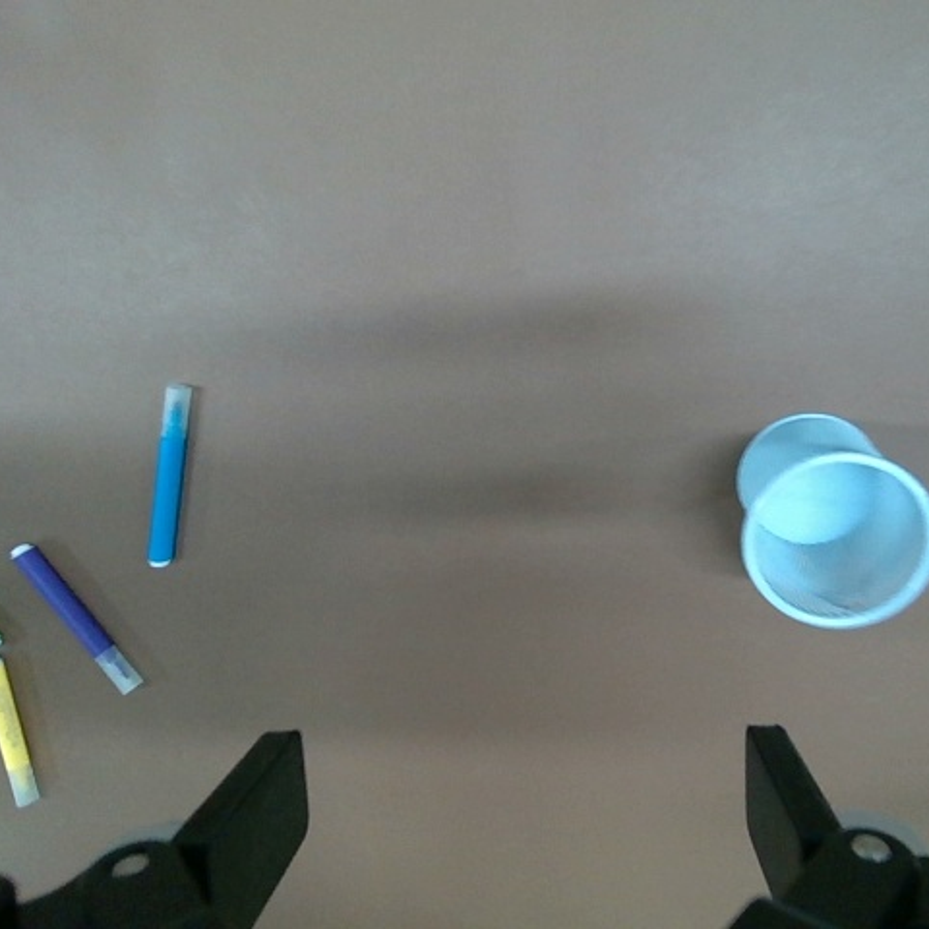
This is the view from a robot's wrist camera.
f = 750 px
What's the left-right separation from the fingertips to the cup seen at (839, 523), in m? Right: 0.170 metres.
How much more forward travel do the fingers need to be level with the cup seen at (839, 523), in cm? 28.1 centimetres.
